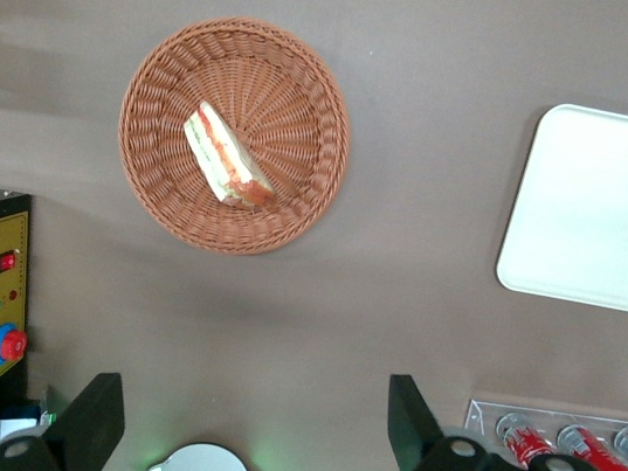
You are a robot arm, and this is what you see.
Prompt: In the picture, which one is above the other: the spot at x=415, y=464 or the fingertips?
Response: The fingertips

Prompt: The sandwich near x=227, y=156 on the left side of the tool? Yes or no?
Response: Yes

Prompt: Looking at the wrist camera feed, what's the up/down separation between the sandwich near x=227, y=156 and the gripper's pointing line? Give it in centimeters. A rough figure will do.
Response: up 8

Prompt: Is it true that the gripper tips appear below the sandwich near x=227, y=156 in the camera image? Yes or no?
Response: Yes

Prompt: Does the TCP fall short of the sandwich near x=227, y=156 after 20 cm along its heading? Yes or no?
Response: Yes

